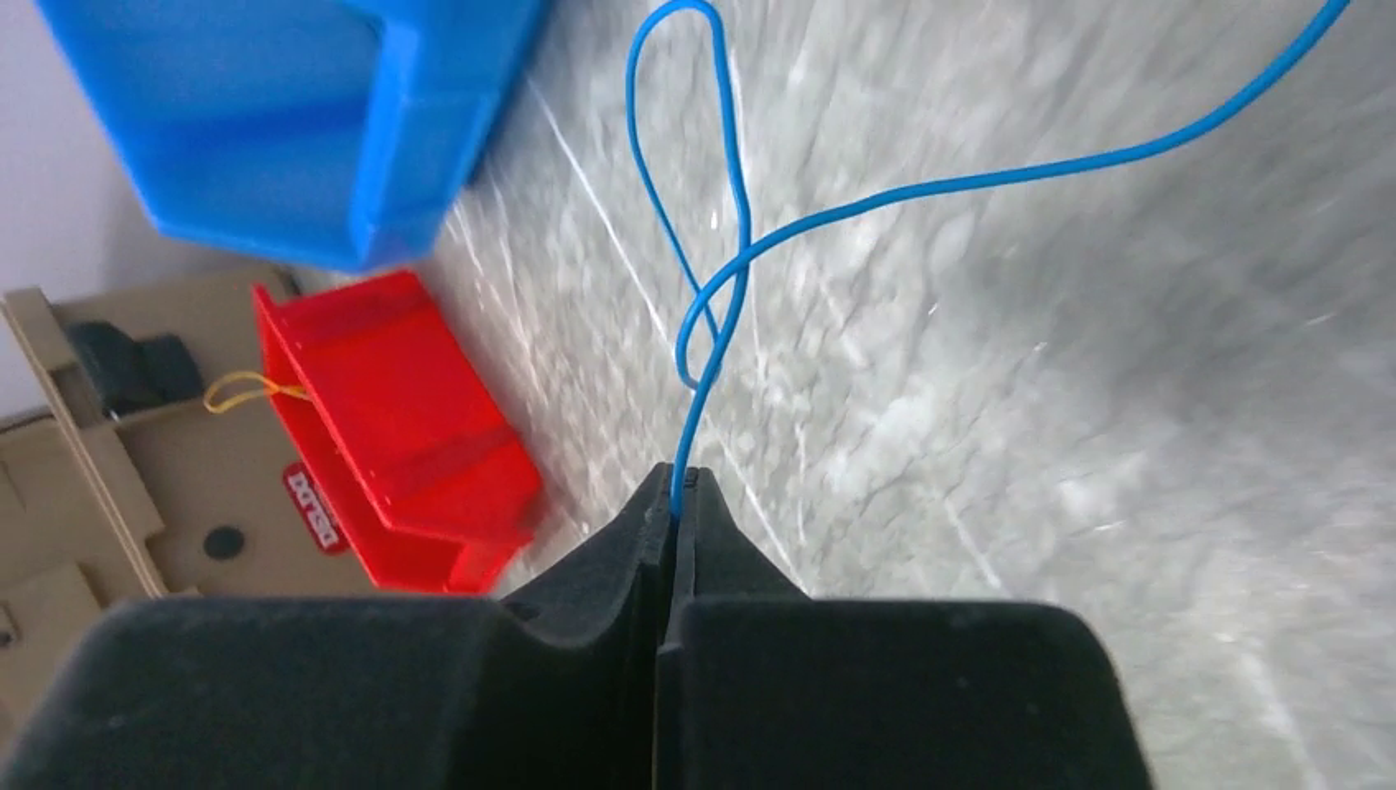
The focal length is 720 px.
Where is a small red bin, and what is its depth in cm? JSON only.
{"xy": [418, 464], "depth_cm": 34.2}
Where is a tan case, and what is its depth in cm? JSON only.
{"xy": [119, 489], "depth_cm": 46.4}
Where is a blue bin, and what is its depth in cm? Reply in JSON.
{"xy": [298, 114], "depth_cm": 28.9}
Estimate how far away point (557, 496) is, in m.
0.370
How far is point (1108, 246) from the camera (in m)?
0.135
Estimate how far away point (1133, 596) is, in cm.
15.9
